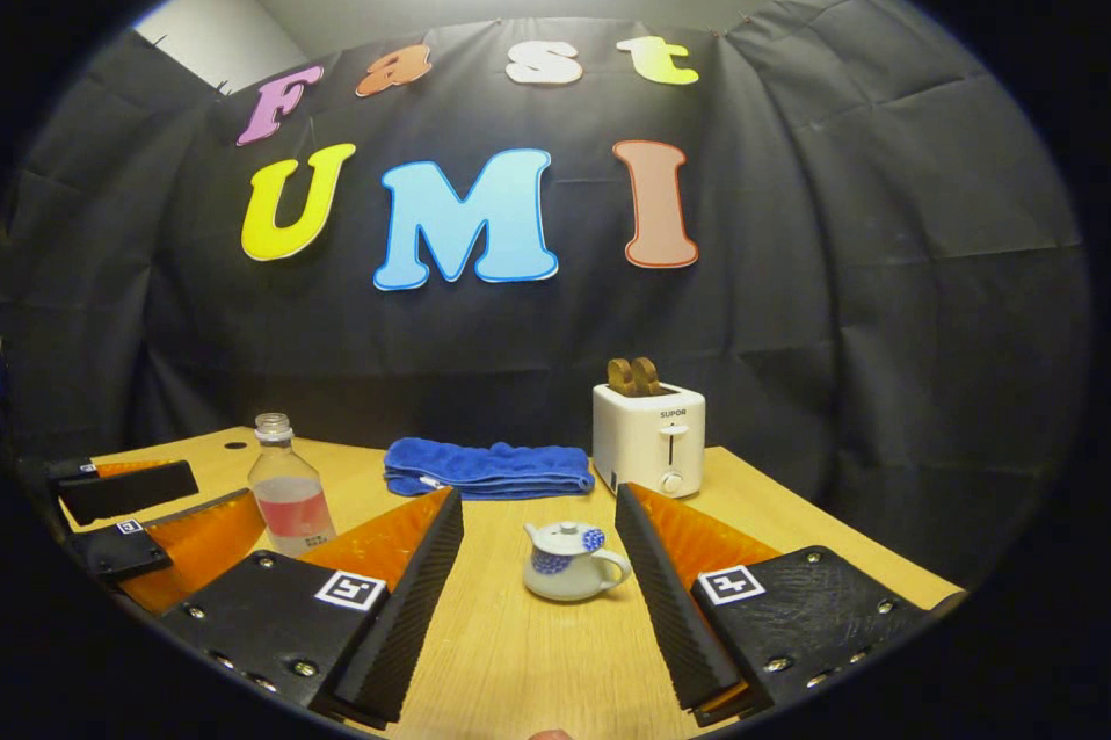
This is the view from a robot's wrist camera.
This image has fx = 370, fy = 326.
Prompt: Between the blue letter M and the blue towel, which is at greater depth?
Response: It would be the blue letter M.

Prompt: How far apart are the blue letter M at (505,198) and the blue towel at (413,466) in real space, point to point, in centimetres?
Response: roughly 55.8 centimetres

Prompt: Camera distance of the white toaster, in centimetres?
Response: Somewhere near 42.2 centimetres.

